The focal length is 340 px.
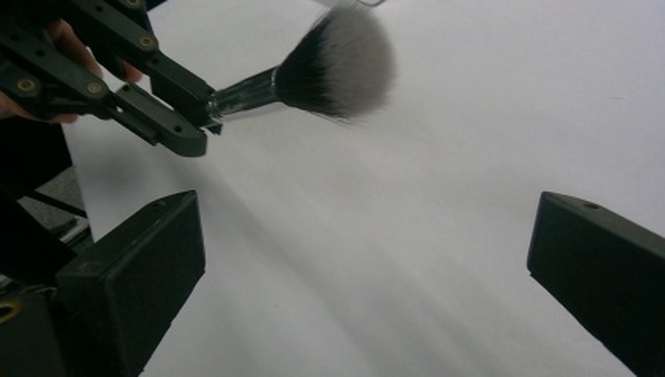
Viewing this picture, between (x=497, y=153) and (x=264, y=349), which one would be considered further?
(x=497, y=153)

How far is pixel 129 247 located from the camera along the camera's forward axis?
6.3 centimetres

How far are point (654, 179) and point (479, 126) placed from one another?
0.089 metres

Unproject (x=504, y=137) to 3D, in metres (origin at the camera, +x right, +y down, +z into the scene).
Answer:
(0.104, -0.031, 0.205)

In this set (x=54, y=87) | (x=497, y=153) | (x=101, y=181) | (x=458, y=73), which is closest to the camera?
(x=54, y=87)

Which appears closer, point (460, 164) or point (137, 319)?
point (137, 319)

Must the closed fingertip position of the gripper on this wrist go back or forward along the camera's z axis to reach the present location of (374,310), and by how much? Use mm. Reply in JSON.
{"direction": "forward", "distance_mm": 59}

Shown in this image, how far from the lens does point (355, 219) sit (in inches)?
7.91

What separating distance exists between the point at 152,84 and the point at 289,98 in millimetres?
104

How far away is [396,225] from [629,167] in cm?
12.4

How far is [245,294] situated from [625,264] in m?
0.171

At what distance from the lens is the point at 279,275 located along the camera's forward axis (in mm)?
194

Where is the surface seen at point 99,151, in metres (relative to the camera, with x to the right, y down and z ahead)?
(-0.206, -0.032, 0.300)

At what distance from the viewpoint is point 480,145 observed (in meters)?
0.206

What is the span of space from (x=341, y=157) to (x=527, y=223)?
11.5cm

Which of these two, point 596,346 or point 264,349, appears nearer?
point 596,346

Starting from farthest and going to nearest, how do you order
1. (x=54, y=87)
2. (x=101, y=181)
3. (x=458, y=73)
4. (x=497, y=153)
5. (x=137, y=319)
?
(x=101, y=181) > (x=458, y=73) > (x=497, y=153) > (x=54, y=87) > (x=137, y=319)

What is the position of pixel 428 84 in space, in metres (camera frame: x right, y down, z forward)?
(0.069, -0.074, 0.243)

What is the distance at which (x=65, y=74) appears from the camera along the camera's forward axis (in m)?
0.137

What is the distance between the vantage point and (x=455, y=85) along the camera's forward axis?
0.776 feet

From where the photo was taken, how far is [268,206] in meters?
0.222

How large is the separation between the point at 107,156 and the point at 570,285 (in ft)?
1.093

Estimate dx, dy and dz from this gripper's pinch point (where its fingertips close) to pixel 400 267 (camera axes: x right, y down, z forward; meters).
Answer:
(0.027, 0.035, 0.067)

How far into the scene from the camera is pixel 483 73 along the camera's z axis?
23.6 centimetres

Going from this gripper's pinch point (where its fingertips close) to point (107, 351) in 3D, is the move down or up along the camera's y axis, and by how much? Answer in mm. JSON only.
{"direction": "down", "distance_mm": 21}

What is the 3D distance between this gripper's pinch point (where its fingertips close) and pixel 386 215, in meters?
0.088

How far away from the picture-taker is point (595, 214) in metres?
0.077
